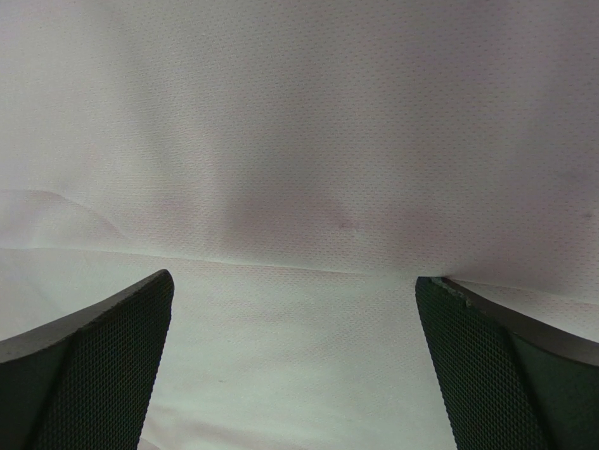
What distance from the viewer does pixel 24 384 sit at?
68 mm

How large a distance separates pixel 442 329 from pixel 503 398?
37 mm

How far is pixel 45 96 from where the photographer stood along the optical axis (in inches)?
6.51

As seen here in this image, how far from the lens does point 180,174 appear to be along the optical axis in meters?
0.16

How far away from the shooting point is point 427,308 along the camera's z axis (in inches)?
5.44

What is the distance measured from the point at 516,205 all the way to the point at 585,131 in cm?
2.7

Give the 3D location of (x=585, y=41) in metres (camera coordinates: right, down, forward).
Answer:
(0.069, -0.044, 0.098)

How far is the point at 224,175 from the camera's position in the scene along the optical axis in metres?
0.16

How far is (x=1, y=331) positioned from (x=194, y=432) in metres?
0.17

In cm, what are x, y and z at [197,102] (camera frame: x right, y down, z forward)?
(-3.6, -4.3, 14.3)

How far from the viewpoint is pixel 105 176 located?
179 millimetres

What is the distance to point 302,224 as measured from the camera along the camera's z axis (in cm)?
15.8

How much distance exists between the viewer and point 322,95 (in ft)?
0.42

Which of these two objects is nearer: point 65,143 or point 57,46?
point 57,46

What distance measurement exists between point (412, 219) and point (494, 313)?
0.05m

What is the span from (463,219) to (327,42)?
7.1cm

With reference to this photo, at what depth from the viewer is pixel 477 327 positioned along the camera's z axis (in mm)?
100

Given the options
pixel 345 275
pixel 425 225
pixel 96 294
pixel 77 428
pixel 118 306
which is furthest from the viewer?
pixel 96 294

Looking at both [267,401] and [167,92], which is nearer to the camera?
[167,92]

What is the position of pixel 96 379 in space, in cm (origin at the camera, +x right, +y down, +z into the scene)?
(-4.6, 3.5, 9.2)

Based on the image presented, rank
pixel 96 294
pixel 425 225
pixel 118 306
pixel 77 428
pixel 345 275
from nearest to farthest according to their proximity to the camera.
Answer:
pixel 77 428
pixel 118 306
pixel 425 225
pixel 345 275
pixel 96 294

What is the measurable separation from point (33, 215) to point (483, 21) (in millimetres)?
223
